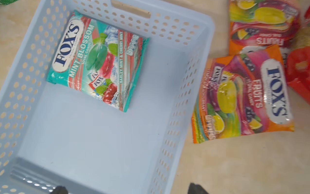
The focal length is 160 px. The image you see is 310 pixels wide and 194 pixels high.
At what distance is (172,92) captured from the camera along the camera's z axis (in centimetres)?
30.4

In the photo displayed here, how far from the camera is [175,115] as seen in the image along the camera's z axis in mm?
269

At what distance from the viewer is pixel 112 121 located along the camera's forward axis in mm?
284

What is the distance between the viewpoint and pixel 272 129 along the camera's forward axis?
29.8 cm

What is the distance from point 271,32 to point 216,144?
20.4cm

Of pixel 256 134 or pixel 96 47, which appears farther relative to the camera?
pixel 256 134

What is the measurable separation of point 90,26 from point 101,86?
104mm

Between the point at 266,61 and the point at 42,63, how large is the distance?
1.194 feet

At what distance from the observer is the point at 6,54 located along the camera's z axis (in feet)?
0.913

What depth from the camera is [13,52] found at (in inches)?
11.05

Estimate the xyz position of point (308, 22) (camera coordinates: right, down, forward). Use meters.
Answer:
(0.245, -0.114, 0.312)

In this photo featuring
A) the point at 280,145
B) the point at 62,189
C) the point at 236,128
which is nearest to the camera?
the point at 62,189

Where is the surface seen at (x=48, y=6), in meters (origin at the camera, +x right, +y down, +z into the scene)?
(-0.160, -0.127, 0.222)

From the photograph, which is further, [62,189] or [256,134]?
[256,134]

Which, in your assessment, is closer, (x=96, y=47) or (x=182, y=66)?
(x=96, y=47)

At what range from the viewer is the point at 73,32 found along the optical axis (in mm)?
273

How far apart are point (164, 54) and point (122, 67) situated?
8.5 cm

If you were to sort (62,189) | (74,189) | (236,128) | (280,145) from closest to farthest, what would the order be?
1. (62,189)
2. (74,189)
3. (236,128)
4. (280,145)

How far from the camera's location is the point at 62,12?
254 millimetres

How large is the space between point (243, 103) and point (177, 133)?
0.435ft

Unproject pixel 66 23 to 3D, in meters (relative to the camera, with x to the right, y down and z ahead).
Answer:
(-0.160, -0.122, 0.272)

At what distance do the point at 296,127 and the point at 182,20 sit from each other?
0.265 metres

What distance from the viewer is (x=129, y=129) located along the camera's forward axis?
286mm
